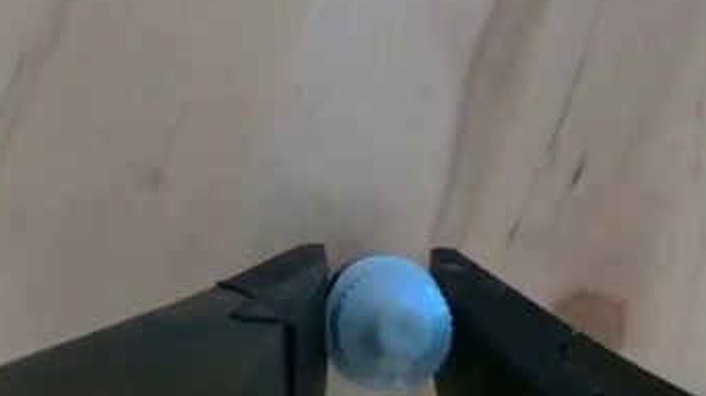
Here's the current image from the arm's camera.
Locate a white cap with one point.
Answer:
(384,318)
